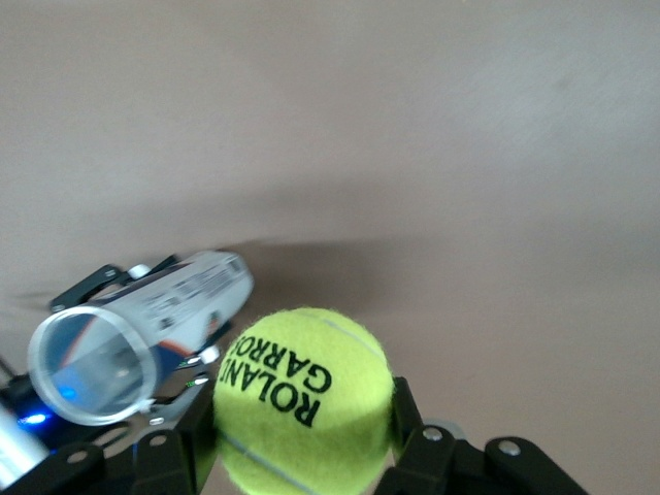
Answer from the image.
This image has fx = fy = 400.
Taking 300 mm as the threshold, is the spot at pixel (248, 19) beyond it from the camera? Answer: yes
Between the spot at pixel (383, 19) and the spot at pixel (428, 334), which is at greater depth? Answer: The spot at pixel (428, 334) is more distant.
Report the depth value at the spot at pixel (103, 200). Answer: Maybe 452 mm.
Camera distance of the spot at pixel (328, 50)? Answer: Estimated at 371 mm.
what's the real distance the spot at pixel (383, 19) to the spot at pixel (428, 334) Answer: Somewhere around 310 mm.
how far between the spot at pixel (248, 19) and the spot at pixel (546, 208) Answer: Estimated: 334 mm.
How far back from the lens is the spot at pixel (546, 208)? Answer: Close to 372 mm.
